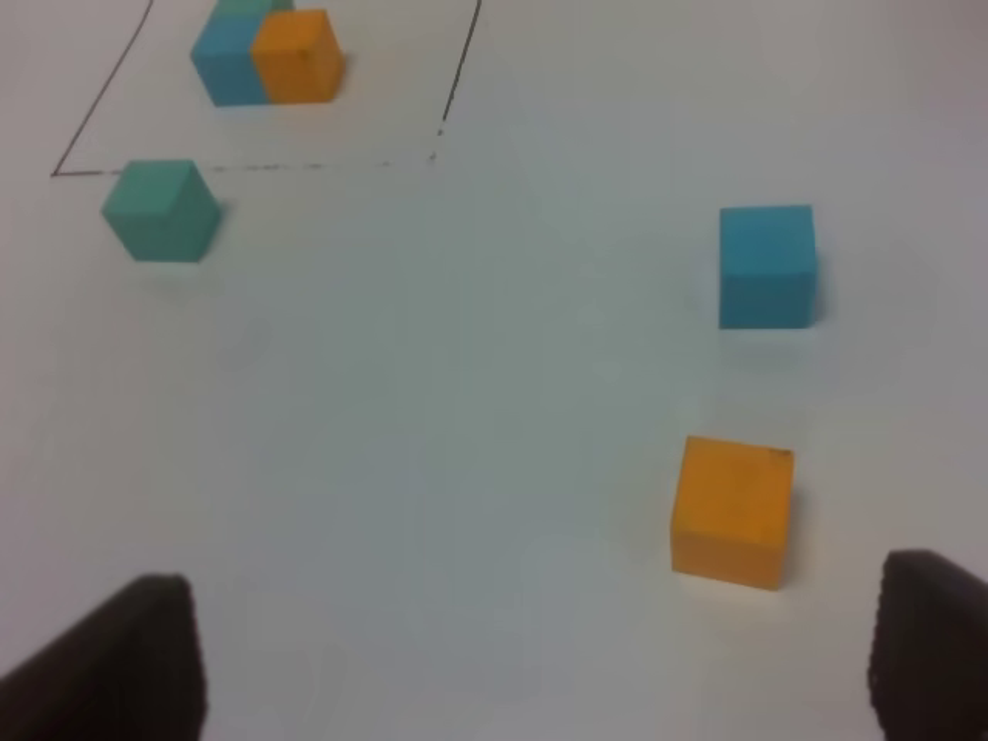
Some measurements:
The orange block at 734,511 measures 4.1 cm across.
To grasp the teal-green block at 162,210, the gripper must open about 6.6 cm.
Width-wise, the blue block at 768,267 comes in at 4.0 cm.
